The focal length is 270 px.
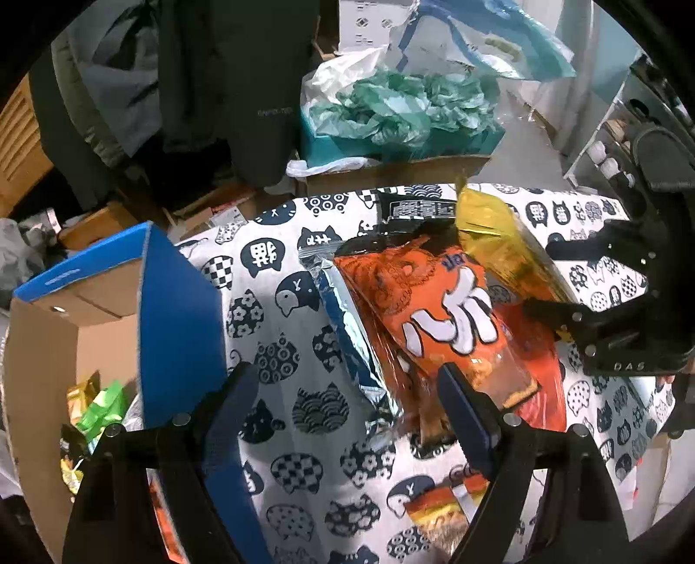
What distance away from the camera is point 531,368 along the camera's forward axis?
169mm

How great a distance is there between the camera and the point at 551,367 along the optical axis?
177 millimetres

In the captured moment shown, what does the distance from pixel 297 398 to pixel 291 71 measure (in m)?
0.336

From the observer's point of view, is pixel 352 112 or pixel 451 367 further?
pixel 352 112

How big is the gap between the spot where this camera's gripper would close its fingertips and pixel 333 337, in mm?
61

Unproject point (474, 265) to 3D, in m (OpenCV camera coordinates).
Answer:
(0.073, -0.015, 0.137)

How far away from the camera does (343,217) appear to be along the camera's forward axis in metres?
0.233

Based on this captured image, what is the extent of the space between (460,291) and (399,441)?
0.394ft

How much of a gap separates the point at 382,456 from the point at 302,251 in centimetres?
16.9

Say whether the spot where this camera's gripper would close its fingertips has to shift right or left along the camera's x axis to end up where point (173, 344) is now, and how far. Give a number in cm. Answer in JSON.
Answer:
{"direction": "left", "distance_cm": 9.3}

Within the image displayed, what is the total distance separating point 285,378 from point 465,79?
41.7 centimetres

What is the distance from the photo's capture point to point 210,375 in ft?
0.524

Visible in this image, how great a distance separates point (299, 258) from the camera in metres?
0.211

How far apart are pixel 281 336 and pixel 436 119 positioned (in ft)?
1.089

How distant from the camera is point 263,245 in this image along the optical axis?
218 millimetres

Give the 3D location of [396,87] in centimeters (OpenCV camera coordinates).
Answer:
(7.0, -27.8, 27.9)

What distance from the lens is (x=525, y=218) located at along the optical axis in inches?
9.86

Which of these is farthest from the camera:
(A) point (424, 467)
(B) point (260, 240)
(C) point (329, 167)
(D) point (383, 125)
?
(C) point (329, 167)

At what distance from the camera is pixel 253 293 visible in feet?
0.686

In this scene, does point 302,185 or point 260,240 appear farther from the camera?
point 302,185

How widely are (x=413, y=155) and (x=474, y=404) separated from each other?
0.372 meters

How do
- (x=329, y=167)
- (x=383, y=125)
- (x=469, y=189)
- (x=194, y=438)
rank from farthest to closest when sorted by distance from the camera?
(x=329, y=167) → (x=383, y=125) → (x=469, y=189) → (x=194, y=438)

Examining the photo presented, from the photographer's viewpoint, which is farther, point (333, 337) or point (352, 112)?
point (352, 112)

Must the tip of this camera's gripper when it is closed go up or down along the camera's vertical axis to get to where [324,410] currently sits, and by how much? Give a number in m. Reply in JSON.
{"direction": "down", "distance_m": 0.048}

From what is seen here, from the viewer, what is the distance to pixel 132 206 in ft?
1.639

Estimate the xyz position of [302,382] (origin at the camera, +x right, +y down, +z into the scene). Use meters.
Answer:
(-0.030, 0.064, 0.180)

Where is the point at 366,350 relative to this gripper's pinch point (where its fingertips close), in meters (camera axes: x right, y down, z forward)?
(0.014, 0.003, 0.040)
